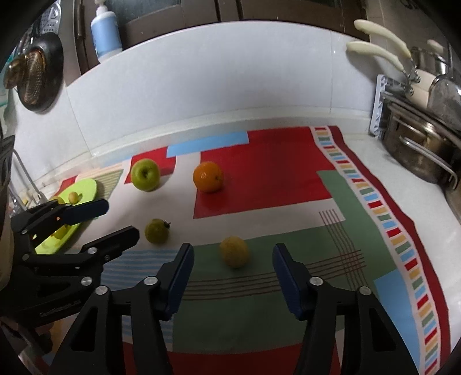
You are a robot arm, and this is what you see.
An instruction says 'move ___ from the yellowish fruit near [234, 251] to reach the green citrus' in the camera's view. Which word would make it wrong, left or right?
right
Suppose scene points in front of the lens get negative z values. Which object's z is the maximum of the two, the apple or the yellowish fruit near [234, 251]?
the yellowish fruit
After rotating the frame by 180°, which direction from the apple, right or left, would you look to find the yellowish fruit near [234, 251]?
left
Sorting by position in the frame with the highest in the image listed first, which of the green citrus or the apple comes first?
the apple
Which side of the apple do I nudge, right or left, so it ends up closer to the middle of the image?
left
Cropping away the lower part of the picture bit by bit, which of the apple or the green citrus is the last to remain?
the apple
